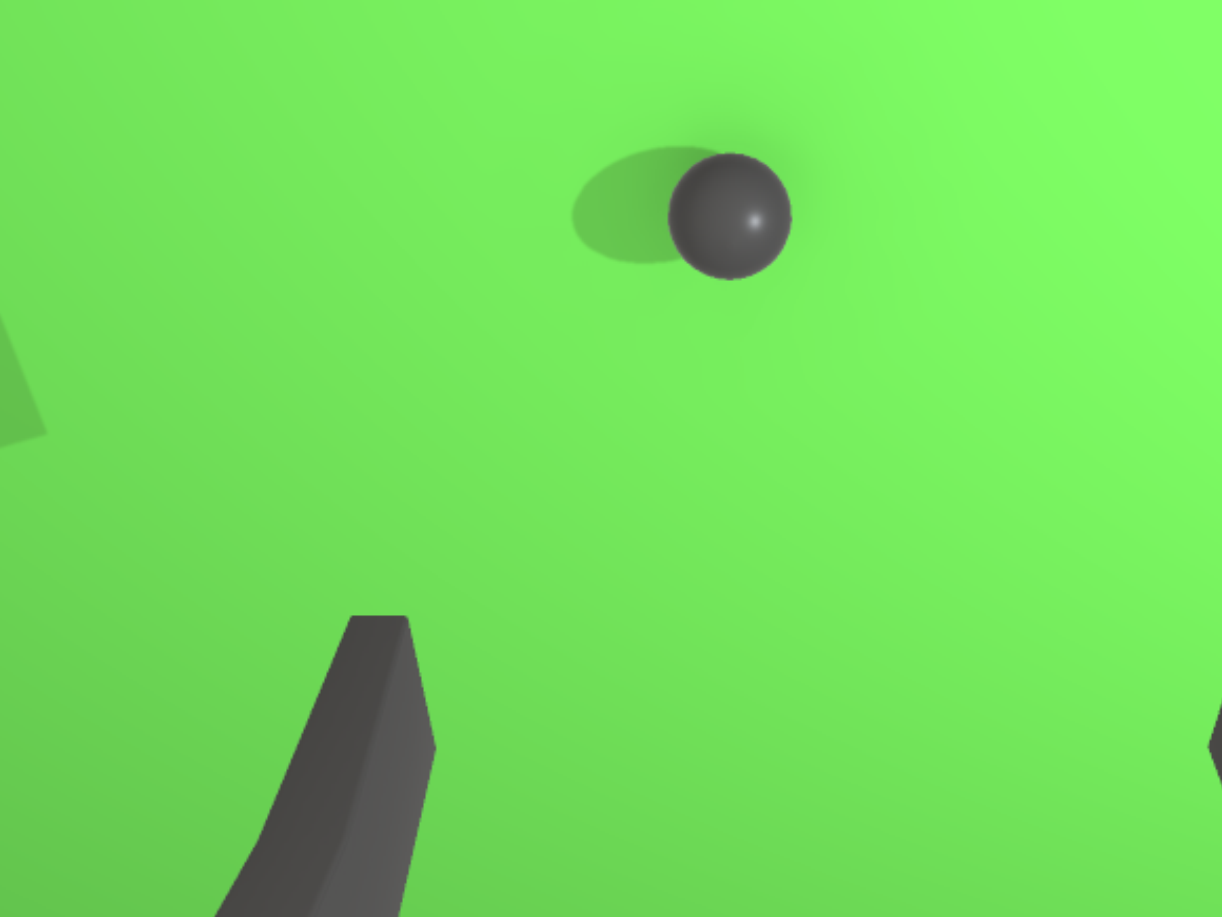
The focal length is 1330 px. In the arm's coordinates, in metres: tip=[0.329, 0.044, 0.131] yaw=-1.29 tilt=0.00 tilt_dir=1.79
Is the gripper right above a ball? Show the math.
Ball: pixel (730, 216)
Where the gripper would land: (781, 120)
Offset right in the picture ~ -0.010 m
Offset up in the picture ~ -0.009 m
Picture right, in the arm's axes = (cos(yaw), sin(yaw)) = (cos(-1.29), sin(-1.29)) = (0.277, -0.961)
Picture up, in the arm's axes = (-sin(yaw), cos(yaw)) = (0.961, 0.277)
Move = offset right * picture right + offset up * picture up = -0.010 * (0.277, -0.961) + (-0.009) * (0.961, 0.277) = (-0.011, 0.007) m
New position = tip + move = (0.329, 0.044) + (-0.011, 0.007) = (0.318, 0.051) m
Length of the move = sqrt((-0.011)**2 + 0.007**2) = 0.013 m
Lined up (within 0.02 m)? 0.013 < 0.02, so yes
